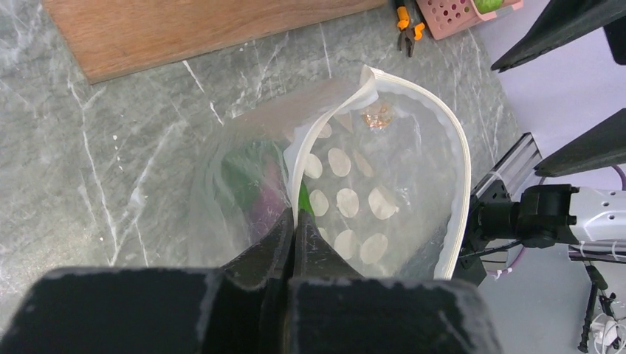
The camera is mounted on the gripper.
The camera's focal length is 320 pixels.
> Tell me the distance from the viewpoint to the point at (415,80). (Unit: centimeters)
53.8cm
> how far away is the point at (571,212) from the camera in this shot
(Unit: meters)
0.429m
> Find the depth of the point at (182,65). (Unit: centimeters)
34.3cm
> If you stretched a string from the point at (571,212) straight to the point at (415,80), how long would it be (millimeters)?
298mm
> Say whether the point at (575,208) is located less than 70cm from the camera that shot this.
yep
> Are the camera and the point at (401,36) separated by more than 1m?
nope
